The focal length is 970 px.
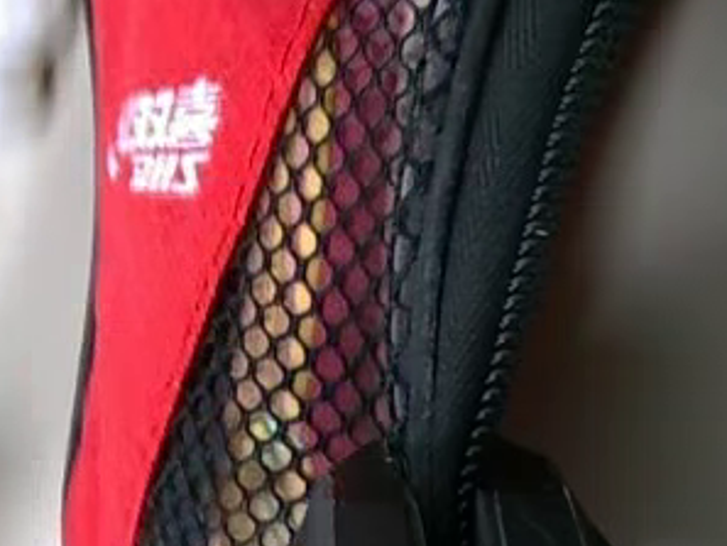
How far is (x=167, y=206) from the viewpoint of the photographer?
13.0 cm

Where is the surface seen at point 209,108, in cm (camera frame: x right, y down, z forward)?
(-1.9, -2.0, 12.4)

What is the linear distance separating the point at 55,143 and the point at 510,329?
0.694 ft

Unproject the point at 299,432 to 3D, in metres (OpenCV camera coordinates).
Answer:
(-0.007, 0.018, 0.105)

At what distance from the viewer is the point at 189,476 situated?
122 mm

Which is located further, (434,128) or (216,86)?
(216,86)

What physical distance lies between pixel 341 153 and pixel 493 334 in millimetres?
31

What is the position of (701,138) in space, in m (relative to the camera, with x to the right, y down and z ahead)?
(0.034, -0.013, 0.099)

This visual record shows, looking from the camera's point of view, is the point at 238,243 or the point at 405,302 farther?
the point at 238,243

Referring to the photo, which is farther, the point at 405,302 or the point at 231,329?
the point at 231,329

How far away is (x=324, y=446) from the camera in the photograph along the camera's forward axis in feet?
0.329

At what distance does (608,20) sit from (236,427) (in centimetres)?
6.2

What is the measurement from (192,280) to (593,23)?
2.42 inches

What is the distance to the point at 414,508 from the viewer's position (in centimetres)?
7.5

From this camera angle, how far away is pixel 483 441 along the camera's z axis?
82mm

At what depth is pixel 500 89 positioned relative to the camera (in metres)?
0.083

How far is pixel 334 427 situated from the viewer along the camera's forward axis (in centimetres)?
9.9

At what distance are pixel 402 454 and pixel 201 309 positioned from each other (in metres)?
0.046

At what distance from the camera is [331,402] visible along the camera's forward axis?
100 millimetres

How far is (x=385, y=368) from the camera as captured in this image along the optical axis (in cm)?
9.1
